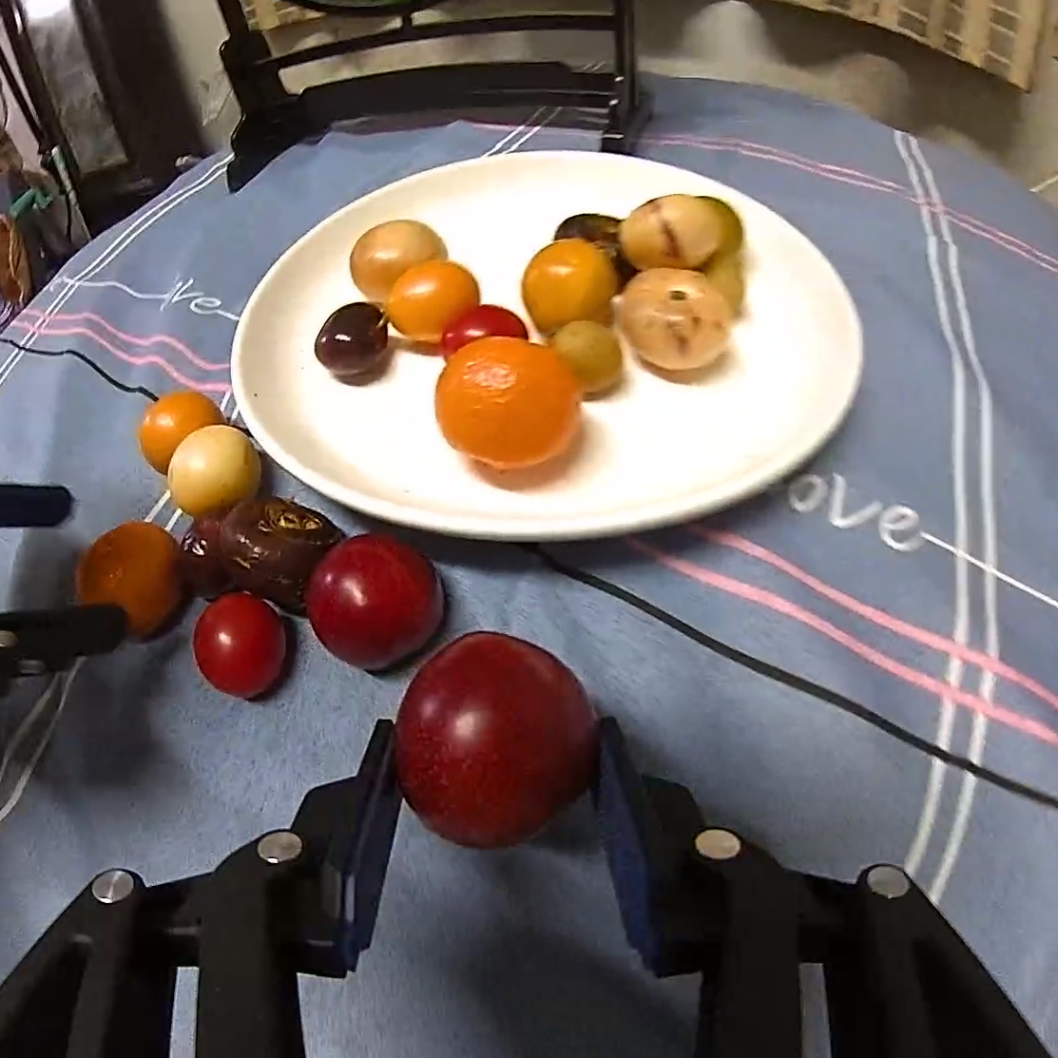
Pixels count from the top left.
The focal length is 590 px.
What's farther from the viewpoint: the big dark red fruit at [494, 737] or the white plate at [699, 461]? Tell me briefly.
The white plate, I'd say.
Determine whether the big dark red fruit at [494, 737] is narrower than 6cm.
yes
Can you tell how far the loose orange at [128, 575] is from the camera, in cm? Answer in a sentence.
It's 17.2cm away.
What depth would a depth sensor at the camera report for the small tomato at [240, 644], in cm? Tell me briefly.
Maybe 16.1cm.
